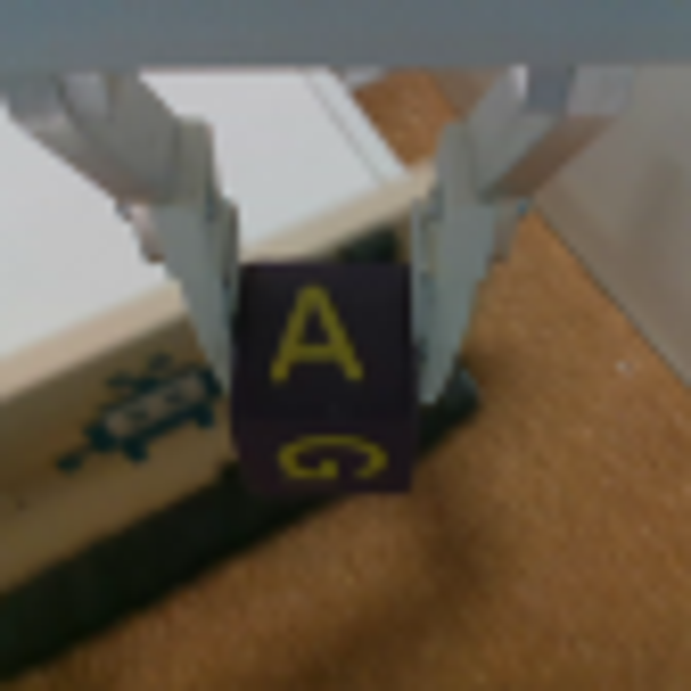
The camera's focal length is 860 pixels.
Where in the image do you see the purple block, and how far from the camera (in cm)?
(316,390), 16.7 cm

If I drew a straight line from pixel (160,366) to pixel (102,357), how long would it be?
3.0 cm

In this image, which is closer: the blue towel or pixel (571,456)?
I'd need a view that shows the blue towel, and this one doesn't.

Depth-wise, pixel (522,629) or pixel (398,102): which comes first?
pixel (522,629)

